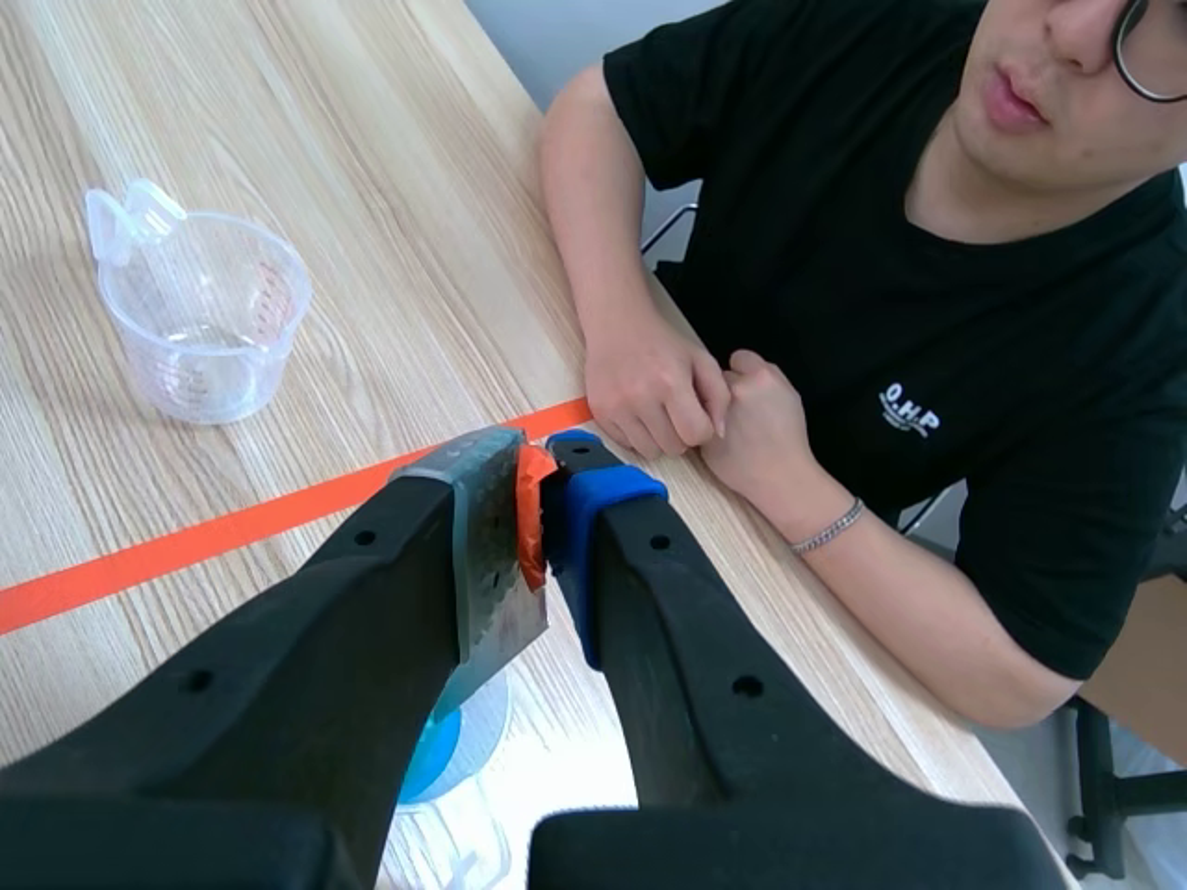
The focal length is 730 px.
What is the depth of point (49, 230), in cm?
42.1
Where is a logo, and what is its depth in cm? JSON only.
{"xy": [911, 408], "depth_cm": 57.9}
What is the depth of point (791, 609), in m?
0.54
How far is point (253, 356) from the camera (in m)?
0.36
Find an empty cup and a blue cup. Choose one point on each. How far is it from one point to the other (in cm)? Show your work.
Empty cup: at (203, 317), depth: about 43.0 cm
Blue cup: at (434, 751), depth: about 35.2 cm
Gap in the image plane: about 27.5 cm
Depth gap = 43.0 - 35.2 = 7.8 cm
Distance = sqrt(gap in the image plane^2 + depth gap^2) = sqrt(27.5^2 + 7.8^2) = 28.6 cm
